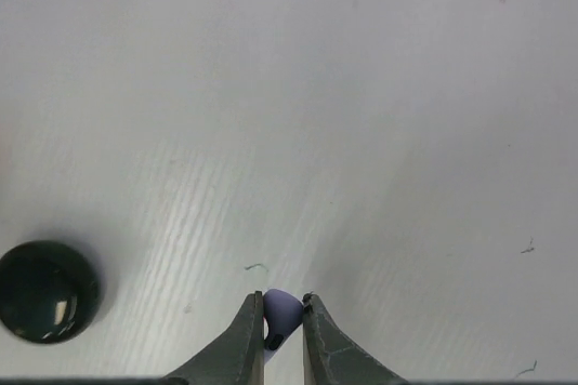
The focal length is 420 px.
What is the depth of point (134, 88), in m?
0.192
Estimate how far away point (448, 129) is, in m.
0.186
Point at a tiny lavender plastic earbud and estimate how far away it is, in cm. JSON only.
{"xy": [281, 307], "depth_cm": 14.2}
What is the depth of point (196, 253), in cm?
20.0
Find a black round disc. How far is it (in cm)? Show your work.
Pixel: (44, 291)
Endpoints: (44, 240), (44, 343)
Span in pixels = 343 − 240 = 103 px
Physical span ≈ 4.7 cm
Distance = focal length × physical span / span in pixels = 420 × 4.7 / 103 = 19.2 cm
